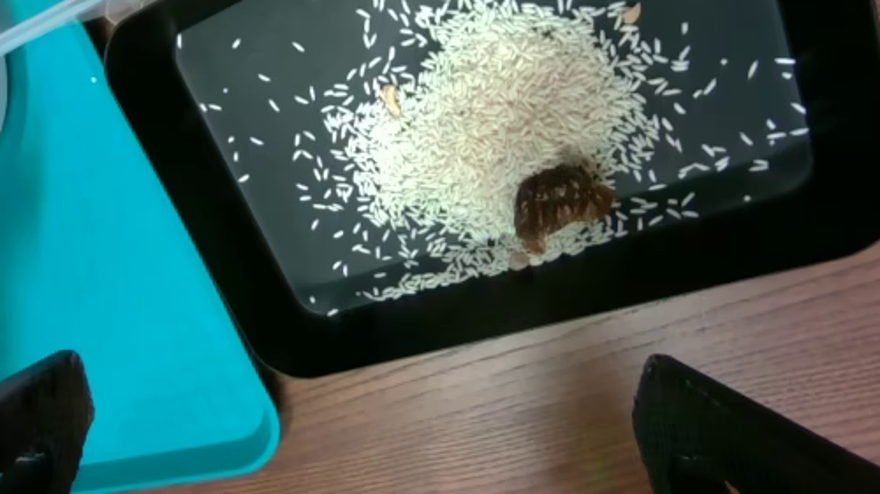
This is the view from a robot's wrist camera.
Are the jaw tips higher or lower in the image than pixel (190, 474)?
The jaw tips are higher in the image.
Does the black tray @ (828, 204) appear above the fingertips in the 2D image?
Yes.
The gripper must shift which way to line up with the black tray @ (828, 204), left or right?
Right, that's it.
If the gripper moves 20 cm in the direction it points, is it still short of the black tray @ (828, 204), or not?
No
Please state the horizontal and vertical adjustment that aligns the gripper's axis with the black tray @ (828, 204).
Move 18.4 cm right and 3.2 cm down.
